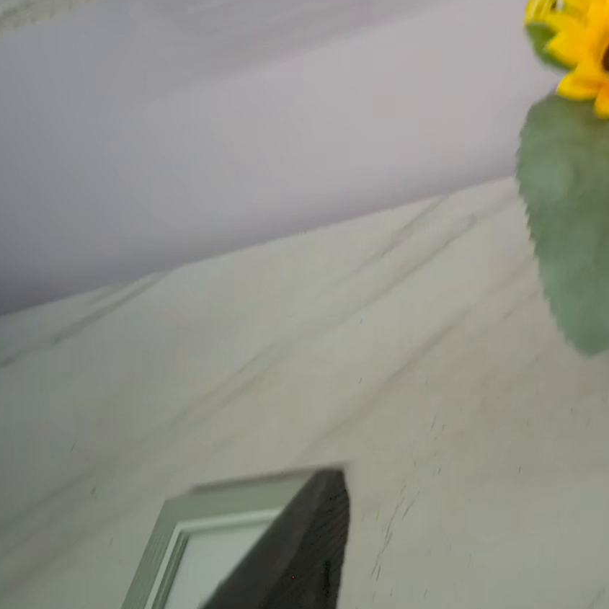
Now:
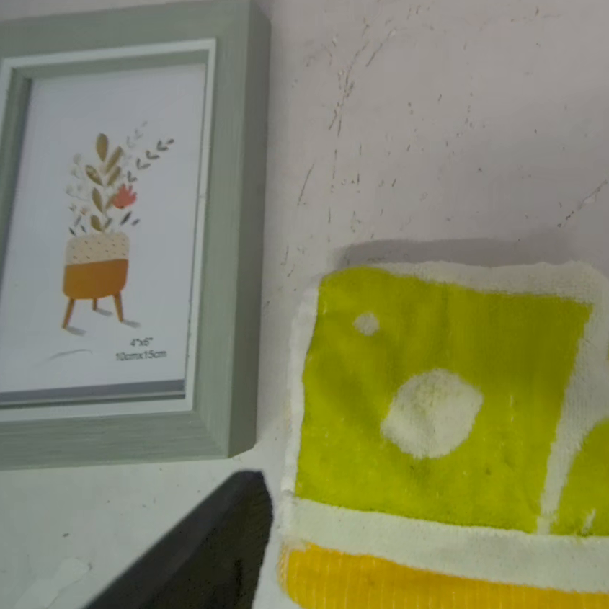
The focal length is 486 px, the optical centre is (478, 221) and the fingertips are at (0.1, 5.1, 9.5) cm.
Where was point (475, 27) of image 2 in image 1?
[477, 484]
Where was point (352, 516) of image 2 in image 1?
out of view
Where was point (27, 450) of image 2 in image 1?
out of view
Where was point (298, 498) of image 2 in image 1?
out of view
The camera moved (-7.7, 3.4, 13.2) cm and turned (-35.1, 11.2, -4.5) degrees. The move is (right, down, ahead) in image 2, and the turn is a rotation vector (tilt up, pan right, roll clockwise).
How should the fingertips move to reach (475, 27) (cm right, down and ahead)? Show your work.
In image 1: (477, 484)
Lens distortion: small, but non-square pixels can throw off triangulation
Depth by eye ≈ 24.8 cm
Right of the camera ≈ -0.1 cm
Down from the camera ≈ -9.2 cm
From the fingertips = (right, down, depth) − fingertips = (-0.1, -9.2, 24.8) − (0.1, 5.1, 9.5) = (-0.2, -14.3, 15.3) cm
If I closed now, would that point be between the fingertips? no
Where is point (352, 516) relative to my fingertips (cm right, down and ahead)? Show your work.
In image 1: out of view, so can't triangulate
Depth by eye ≈ 18.4 cm
Right of the camera ≈ -4.8 cm
Down from the camera ≈ 10.4 cm
From the fingertips = (right, down, depth) − fingertips = (-4.8, 10.4, 18.4) − (0.1, 5.1, 9.5) = (-4.9, 5.3, 8.9) cm
If I closed now, would that point be between the fingertips? no
